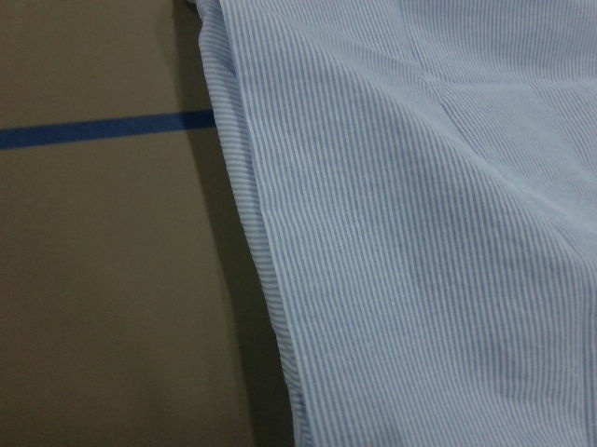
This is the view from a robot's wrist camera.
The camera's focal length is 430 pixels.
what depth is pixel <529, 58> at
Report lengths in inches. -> 10.4in
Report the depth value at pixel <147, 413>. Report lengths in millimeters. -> 160mm
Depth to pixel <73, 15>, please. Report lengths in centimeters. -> 20.9cm
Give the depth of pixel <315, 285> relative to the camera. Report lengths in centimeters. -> 17.4cm
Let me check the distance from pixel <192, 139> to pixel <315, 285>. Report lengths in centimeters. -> 9.0cm
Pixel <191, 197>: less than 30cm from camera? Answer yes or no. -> yes
